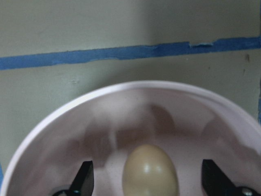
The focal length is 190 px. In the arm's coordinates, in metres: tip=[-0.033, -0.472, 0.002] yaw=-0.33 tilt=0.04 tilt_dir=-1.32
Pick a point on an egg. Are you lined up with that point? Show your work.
Egg: pixel (150, 167)
Where the gripper would land: (146, 166)
Offset right in the image ≈ 0.003 m
Offset up in the image ≈ 0.003 m
Image right, in the arm's axes = (cos(yaw), sin(yaw)) = (cos(-0.33), sin(-0.33)) = (0.946, -0.324)
Image up, in the arm's axes = (-sin(yaw), cos(yaw)) = (0.324, 0.946)
Move = offset right * image right + offset up * image up = 0.003 * (0.946, -0.324) + 0.003 * (0.324, 0.946) = (0.004, 0.002) m
Goal = tip + move = (-0.033, -0.472) + (0.004, 0.002) = (-0.029, -0.470) m
Distance to move = sqrt(0.004^2 + 0.002^2) = 0.004 m
Lined up (within 0.02 m)? 0.004 < 0.02, so yes
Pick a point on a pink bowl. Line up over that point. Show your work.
Pink bowl: pixel (122, 87)
Where the gripper would land: (146, 166)
Offset right in the image ≈ -0.018 m
Offset up in the image ≈ 0.068 m
Image right, in the arm's axes = (cos(yaw), sin(yaw)) = (cos(-0.33), sin(-0.33)) = (0.946, -0.324)
Image up, in the arm's axes = (-sin(yaw), cos(yaw)) = (0.324, 0.946)
Move = offset right * image right + offset up * image up = -0.018 * (0.946, -0.324) + 0.068 * (0.324, 0.946) = (0.005, 0.070) m
Goal = tip + move = (-0.033, -0.472) + (0.005, 0.070) = (-0.028, -0.402) m
Distance to move = sqrt(0.005^2 + 0.070^2) = 0.070 m
Lined up to begin with (within 0.02 m)? 0.070 >= 0.02, so no
